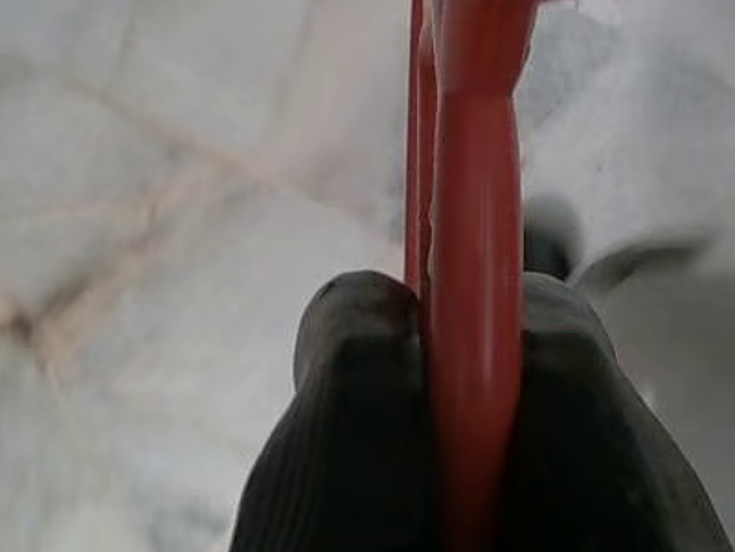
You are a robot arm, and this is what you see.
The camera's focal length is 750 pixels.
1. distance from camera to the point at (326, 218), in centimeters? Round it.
~63 cm
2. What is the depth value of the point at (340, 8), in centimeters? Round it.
~61 cm
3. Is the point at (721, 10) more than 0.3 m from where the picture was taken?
yes
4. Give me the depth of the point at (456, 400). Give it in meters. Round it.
~0.06 m
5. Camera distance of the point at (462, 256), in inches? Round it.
~3 in
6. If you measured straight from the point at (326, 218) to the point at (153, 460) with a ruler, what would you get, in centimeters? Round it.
~26 cm
